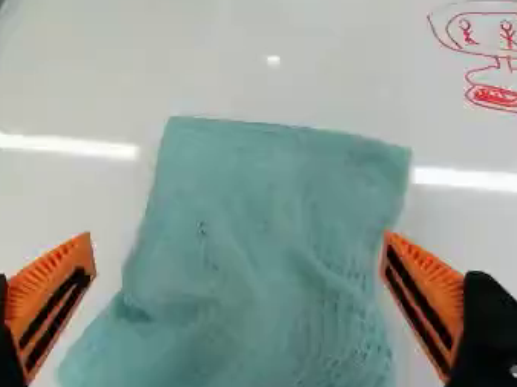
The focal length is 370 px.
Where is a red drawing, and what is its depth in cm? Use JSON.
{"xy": [516, 31], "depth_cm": 31.0}
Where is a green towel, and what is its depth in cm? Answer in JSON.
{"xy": [230, 383], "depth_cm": 20.3}
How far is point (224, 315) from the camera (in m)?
0.21
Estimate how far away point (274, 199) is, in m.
0.24
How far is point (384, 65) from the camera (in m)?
0.31
